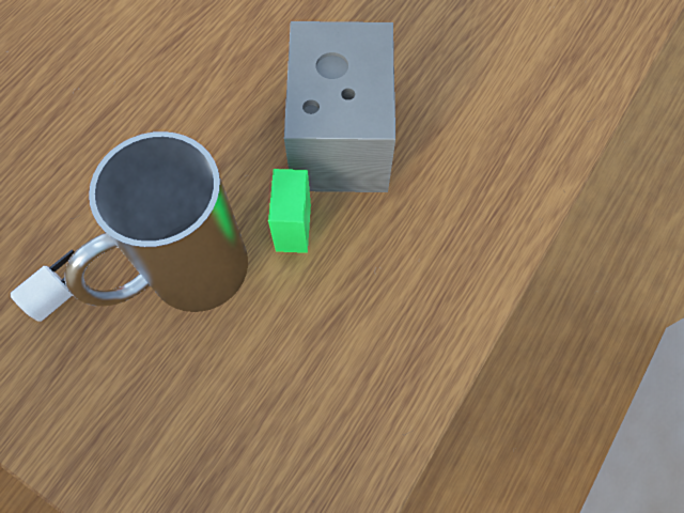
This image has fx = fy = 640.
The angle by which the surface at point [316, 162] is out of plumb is 0 degrees.
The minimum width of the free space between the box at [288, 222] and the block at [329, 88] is 11 mm.
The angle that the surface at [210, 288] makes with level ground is 90 degrees.
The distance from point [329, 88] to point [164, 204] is 132 mm.
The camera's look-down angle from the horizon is 68 degrees.
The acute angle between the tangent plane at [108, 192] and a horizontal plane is 90 degrees.
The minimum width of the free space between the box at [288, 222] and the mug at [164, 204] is 20 mm.
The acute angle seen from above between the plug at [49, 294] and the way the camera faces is 44 degrees.
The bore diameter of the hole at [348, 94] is 9 mm.
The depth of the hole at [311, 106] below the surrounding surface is 6 mm.
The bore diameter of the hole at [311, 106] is 11 mm.
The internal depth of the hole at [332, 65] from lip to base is 3 mm.
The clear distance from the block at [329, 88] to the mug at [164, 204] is 51 mm.
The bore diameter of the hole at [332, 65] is 22 mm.
